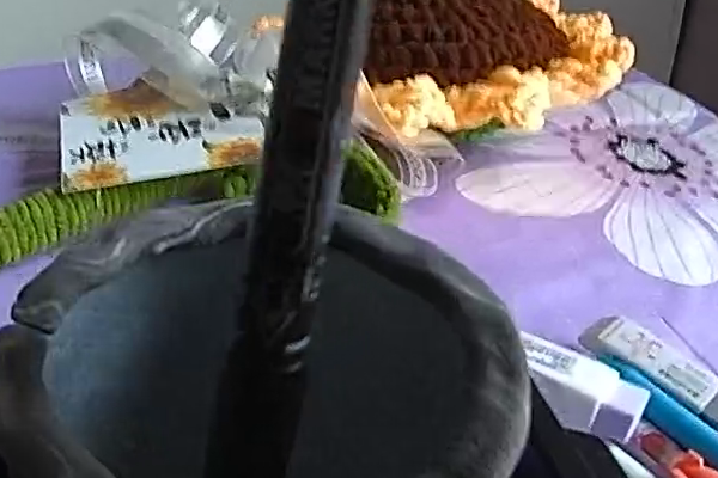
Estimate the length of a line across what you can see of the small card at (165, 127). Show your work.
Physical span ≈ 8.6 cm
Edge pixels: (60, 145), (245, 115)
Span in the image = sqrt((245 - 60)^2 + (145 - 115)^2) = 187 px
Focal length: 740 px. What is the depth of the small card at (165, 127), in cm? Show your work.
Depth = focal length * physical span / span in the image = 740 * 8.6 / 187 = 34.0 cm
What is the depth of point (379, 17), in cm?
37.1
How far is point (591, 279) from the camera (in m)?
0.29
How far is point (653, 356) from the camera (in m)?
0.22
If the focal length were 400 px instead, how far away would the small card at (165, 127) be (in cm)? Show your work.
Depth = focal length * physical span / span in the image = 400 * 8.6 / 187 = 18.4 cm
